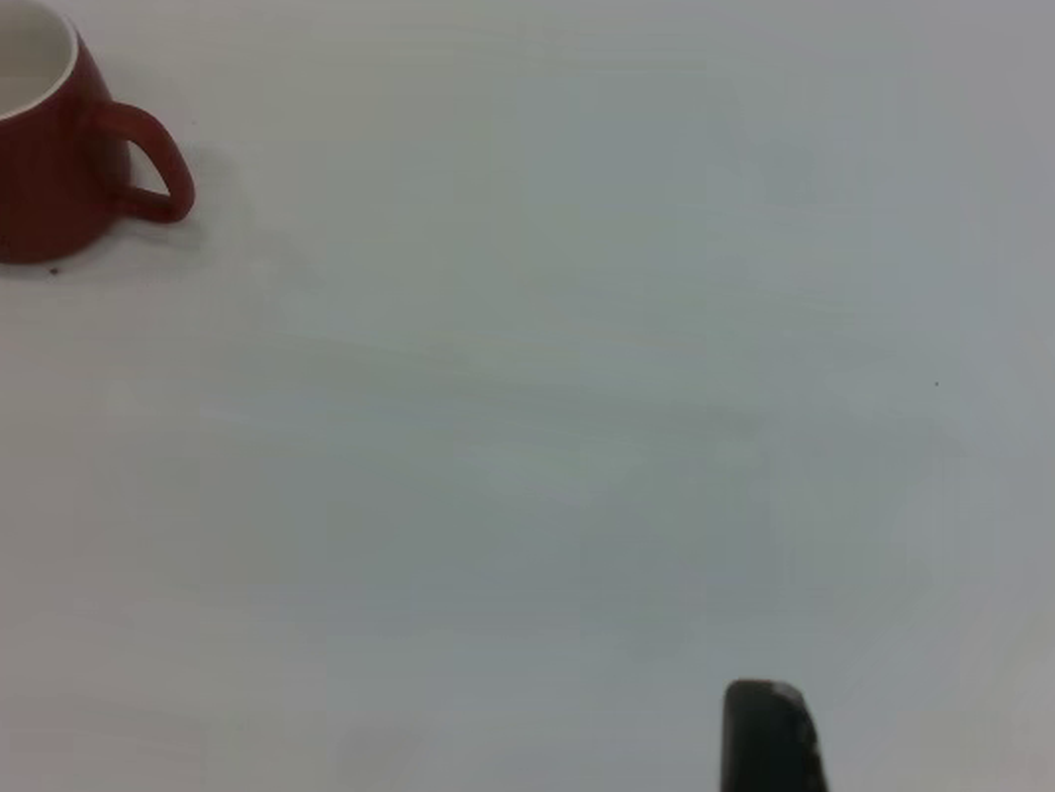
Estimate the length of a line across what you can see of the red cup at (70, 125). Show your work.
Physical size ~ 10.4 cm
Edges: (70, 24), (70, 252)
Size in the image = 252 - 24 = 228 px
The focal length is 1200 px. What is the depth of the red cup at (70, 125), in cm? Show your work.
Distance = focal length * physical size / size in the image = 1200 * 10.4 / 228 = 54.7 cm
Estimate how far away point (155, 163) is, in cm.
52.2
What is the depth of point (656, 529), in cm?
51.8
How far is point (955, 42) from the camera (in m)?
0.681
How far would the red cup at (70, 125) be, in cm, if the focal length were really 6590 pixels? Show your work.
Distance = focal length * physical size / size in the image = 6590 * 10.4 / 228 = 300.6 cm
